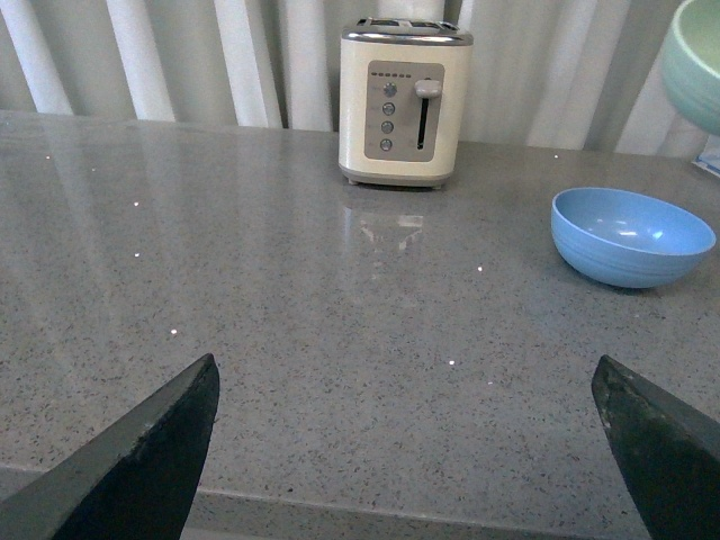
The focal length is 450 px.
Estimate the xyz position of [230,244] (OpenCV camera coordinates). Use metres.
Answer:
(-0.133, -0.033, 0.462)

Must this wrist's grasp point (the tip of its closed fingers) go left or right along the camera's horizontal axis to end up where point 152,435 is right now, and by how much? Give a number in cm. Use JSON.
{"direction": "left", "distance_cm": 4.3}

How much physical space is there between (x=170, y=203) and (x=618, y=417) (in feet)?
1.80

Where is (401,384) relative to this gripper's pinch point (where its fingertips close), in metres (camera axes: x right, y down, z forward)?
(0.019, 0.051, 0.201)

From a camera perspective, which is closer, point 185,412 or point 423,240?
point 185,412

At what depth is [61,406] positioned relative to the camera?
278mm

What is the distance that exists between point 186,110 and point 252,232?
513 mm

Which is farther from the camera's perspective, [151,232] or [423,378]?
[151,232]

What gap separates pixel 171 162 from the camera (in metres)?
0.68

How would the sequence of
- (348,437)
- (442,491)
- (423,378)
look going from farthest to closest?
1. (423,378)
2. (348,437)
3. (442,491)

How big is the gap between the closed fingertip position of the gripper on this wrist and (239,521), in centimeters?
19.1

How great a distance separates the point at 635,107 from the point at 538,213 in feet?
1.17

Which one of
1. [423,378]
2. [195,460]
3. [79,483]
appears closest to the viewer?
[79,483]

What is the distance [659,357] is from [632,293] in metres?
0.09

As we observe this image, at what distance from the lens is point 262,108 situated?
811 millimetres

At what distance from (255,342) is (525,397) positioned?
19.4 centimetres

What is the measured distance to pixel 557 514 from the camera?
0.23 meters

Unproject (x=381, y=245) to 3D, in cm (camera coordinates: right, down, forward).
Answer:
(2.3, -3.2, 46.9)

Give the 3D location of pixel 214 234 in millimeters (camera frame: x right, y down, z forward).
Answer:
(-155, -45, 480)

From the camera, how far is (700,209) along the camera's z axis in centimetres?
57.9

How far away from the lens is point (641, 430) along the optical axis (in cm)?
8.5

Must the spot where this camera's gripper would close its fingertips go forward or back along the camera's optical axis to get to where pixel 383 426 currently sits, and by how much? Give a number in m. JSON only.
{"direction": "forward", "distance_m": 0.170}

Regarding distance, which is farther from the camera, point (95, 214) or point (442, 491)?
point (95, 214)

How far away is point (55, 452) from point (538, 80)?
80.3 centimetres

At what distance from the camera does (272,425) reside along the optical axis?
0.887 feet

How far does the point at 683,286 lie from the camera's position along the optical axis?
0.42 meters

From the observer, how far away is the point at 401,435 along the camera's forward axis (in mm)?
267
